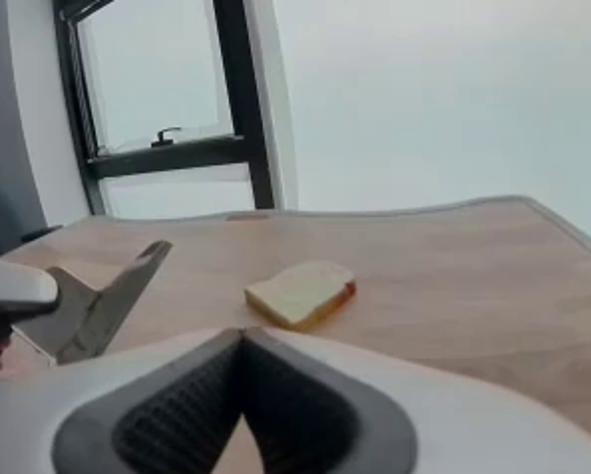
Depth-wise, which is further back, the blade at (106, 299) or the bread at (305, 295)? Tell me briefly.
The bread is the more distant one.
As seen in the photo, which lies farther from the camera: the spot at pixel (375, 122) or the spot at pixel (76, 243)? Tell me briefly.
The spot at pixel (375, 122) is the more distant one.
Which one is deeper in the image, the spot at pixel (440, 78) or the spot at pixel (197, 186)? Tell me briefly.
the spot at pixel (197, 186)
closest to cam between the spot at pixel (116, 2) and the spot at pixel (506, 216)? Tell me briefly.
That would be the spot at pixel (506, 216).
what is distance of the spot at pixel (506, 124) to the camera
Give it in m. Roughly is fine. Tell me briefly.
It's 0.88 m away.
